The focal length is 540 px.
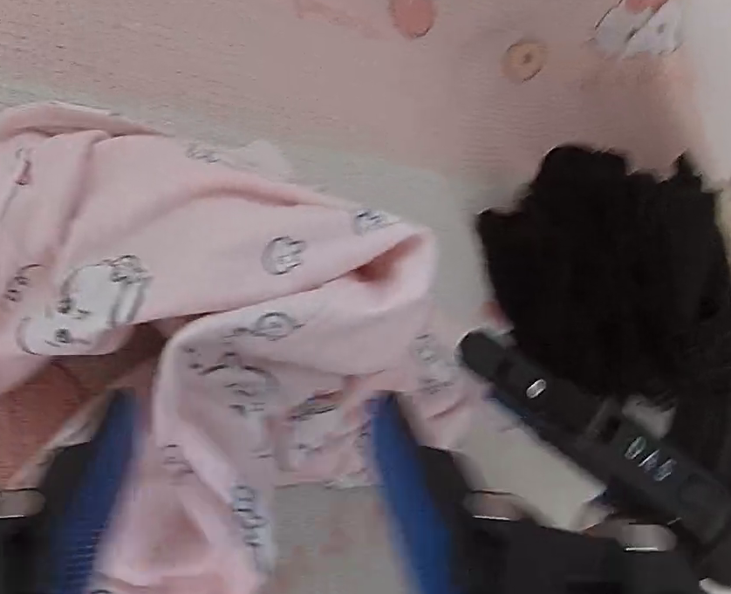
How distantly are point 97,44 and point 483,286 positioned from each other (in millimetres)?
264

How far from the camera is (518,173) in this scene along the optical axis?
0.42 m

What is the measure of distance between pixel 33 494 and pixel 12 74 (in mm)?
216

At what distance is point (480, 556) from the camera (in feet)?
0.24

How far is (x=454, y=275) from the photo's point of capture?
0.32 metres

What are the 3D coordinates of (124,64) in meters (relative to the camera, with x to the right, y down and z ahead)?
(-0.117, -0.116, 0.230)

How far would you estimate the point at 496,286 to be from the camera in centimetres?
32.9

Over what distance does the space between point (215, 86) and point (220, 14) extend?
1.97 inches

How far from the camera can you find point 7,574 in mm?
53

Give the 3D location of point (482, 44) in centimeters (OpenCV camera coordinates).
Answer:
(11.0, -21.3, 42.1)

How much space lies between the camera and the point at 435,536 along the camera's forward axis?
0.08 m

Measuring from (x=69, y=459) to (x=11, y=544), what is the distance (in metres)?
0.02

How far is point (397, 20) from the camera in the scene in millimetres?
361

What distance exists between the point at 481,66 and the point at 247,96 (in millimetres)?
239

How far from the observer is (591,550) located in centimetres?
7.2

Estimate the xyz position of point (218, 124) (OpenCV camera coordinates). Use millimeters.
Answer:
(-74, -89, 257)

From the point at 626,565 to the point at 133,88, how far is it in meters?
0.27

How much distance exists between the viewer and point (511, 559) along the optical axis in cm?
7.1
